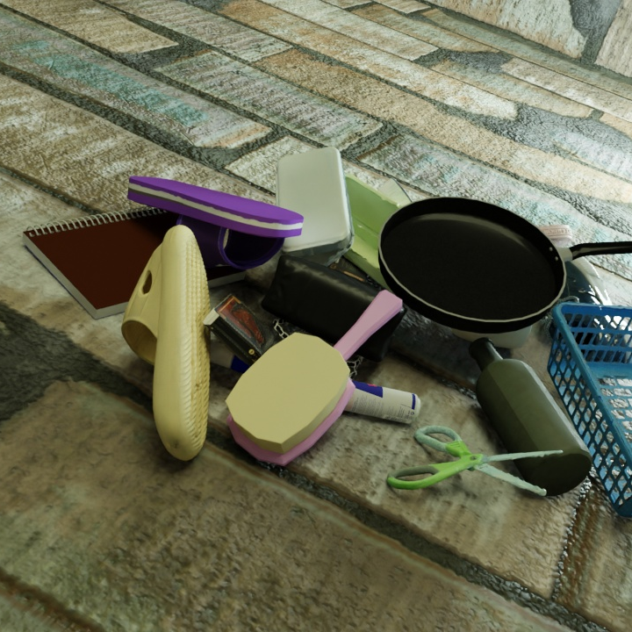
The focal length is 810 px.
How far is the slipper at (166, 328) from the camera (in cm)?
77.7
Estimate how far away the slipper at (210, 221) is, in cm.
98.2
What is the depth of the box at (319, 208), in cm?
104.8
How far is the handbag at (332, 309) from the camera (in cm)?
93.2
